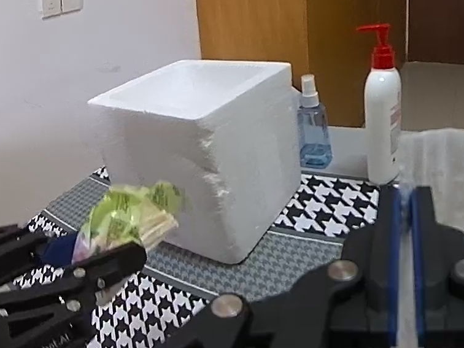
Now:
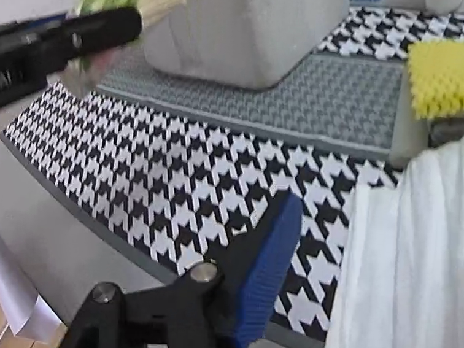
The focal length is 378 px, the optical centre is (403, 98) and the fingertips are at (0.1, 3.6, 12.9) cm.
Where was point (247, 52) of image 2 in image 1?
[219, 238]
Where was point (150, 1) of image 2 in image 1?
[149, 228]
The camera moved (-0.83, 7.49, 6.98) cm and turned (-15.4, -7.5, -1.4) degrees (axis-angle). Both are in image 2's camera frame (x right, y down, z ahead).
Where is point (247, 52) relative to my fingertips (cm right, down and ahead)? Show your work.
Match in image 1: (219, 238)
Lens distortion: too large to triangulate
Depth by eye ≈ 28.0 cm
Right of the camera ≈ -12.4 cm
Down from the camera ≈ -3.7 cm
From the fingertips = (right, down, depth) - fingertips = (-12.4, -3.7, 28.0) - (0.1, 3.6, 12.9) = (-12.5, -7.3, 15.1) cm
Between the fingers? no
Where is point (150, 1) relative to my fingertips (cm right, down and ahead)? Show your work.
Match in image 1: (149, 228)
Lens distortion: too large to triangulate
Depth by eye ≈ 15.6 cm
Right of the camera ≈ -12.9 cm
Down from the camera ≈ -5.0 cm
From the fingertips = (right, down, depth) - fingertips = (-12.9, -5.0, 15.6) - (0.1, 3.6, 12.9) = (-13.0, -8.6, 2.7) cm
Between the fingers? no
